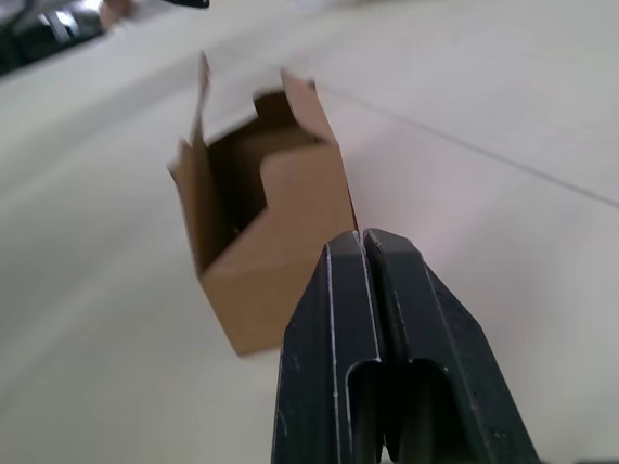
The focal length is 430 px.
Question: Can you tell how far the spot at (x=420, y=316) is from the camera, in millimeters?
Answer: 64 mm.

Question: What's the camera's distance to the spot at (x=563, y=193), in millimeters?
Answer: 247 mm.

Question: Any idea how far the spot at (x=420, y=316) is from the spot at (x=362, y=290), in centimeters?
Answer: 1.0 cm.

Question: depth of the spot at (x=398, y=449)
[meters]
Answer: 0.065 m.

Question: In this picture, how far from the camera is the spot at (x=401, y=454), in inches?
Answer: 2.5 in.

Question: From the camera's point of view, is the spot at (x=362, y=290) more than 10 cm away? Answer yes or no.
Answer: No.

